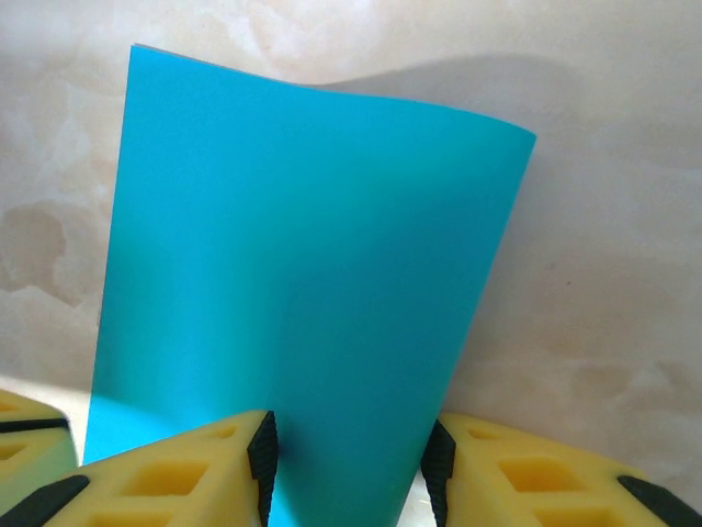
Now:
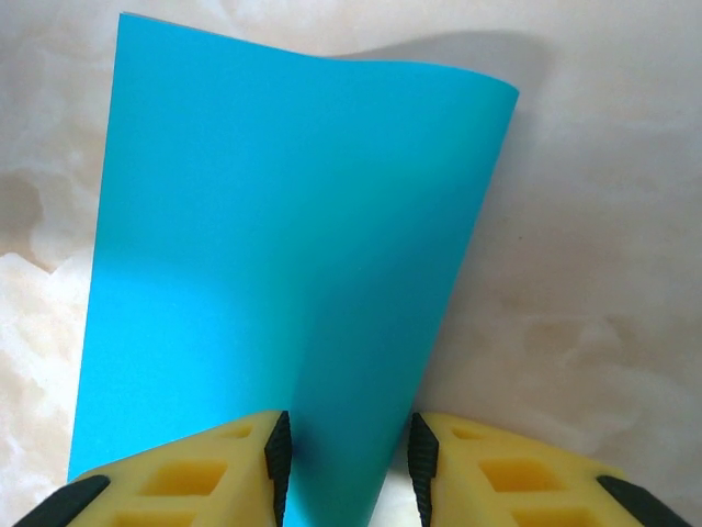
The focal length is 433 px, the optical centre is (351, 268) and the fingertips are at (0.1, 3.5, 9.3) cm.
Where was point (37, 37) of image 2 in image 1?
[61, 71]
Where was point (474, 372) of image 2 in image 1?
[519, 414]
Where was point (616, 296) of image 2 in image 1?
[668, 343]
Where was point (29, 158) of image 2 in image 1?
[51, 190]
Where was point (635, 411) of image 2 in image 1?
[687, 457]
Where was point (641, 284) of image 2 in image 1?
[693, 331]
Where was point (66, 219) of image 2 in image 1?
[91, 252]
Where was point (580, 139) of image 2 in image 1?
[624, 181]
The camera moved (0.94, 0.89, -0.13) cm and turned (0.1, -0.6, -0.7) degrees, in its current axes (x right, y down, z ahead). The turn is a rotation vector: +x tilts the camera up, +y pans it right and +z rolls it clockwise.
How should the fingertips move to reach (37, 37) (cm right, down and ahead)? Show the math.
In image 1: (61, 71)
Lens distortion: small
With the camera's turn undone = (61, 71) rotated by (-0.1, 0.6, 0.7) degrees = (70, 70)
Parallax in x = 70 - 37 = 33 px
Pixels from centre = 70 - 351 = -281 px
Depth = (focal length * move right - pixels from centre * move ahead) / parallax = (433 * 0.94 - (-281) * (-0.13)) / 33 = (407.02 - 36.53) / 33 = 370.49 / 33 = 11.2 cm
Right of the camera = (x - centre x) * depth / focal length = (37 - 351) * 11.2 / 433 = -8.1 cm
Down from the camera = (y - centre y) * depth / focal length = (37 - 268) * 11.2 / 433 = -6.0 cm
From the fingertips = (right, down, depth) - fingertips = (-8.1, -6.0, 11.2) - (0.1, 3.5, 9.3) = (-8.2, -9.5, 1.9) cm
Would the fingertips close on that exact spot? no
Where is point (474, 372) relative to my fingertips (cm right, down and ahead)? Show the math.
In image 1: (519, 414)
Lens distortion: small
With the camera's turn undone = (519, 414) rotated by (-0.1, 0.6, 0.7) degrees = (523, 418)
Parallax in x = 523 - 474 = 49 px
Pixels from centre = 523 - 351 = 172 px
Depth = (focal length * move right - pixels from centre * move ahead) / parallax = (433 * 0.94 - 172 * (-0.13)) / 49 = (407.02 - (-22.36)) / 49 = 429.38 / 49 = 8.8 cm
Right of the camera = (x - centre x) * depth / focal length = (474 - 351) * 8.8 / 433 = 2.5 cm
Down from the camera = (y - centre y) * depth / focal length = (372 - 268) * 8.8 / 433 = 2.1 cm
From the fingertips = (right, down, depth) - fingertips = (2.5, 2.1, 8.8) - (0.1, 3.5, 9.3) = (2.4, -1.4, -0.5) cm
Would the fingertips close on that exact spot? maybe
